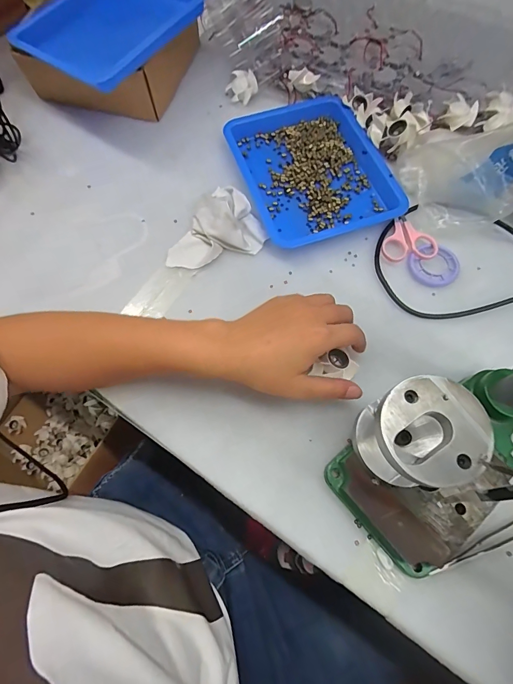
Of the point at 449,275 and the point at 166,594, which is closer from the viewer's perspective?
the point at 166,594

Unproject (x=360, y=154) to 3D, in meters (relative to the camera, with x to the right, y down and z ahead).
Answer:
(0.137, -0.246, 0.469)

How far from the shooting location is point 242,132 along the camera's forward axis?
0.484 m

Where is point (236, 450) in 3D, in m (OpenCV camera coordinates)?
(-0.020, 0.106, 0.348)

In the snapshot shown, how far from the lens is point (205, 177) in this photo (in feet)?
1.502

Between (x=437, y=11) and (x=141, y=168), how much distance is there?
1.807ft

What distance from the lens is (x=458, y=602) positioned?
1.023 feet

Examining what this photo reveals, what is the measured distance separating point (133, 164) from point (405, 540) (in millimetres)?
537

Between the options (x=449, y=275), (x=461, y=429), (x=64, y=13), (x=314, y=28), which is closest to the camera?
(x=461, y=429)

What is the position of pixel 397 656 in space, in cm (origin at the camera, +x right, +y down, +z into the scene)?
(18.0, 40.1, 45.5)

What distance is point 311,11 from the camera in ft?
1.804

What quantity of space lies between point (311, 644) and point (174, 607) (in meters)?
0.217

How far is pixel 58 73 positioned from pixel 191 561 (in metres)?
0.639

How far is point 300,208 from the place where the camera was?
0.453 meters

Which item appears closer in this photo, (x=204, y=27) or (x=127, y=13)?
(x=127, y=13)

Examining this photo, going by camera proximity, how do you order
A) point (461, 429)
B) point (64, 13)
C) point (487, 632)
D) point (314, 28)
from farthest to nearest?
point (314, 28), point (64, 13), point (487, 632), point (461, 429)

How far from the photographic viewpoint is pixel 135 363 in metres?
0.320

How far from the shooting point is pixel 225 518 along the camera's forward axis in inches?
20.88

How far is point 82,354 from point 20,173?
33.9cm

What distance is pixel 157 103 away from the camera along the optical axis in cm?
62.1

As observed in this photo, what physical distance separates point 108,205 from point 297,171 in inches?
9.82

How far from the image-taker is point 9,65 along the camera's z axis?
56.2cm

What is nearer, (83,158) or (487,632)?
(487,632)
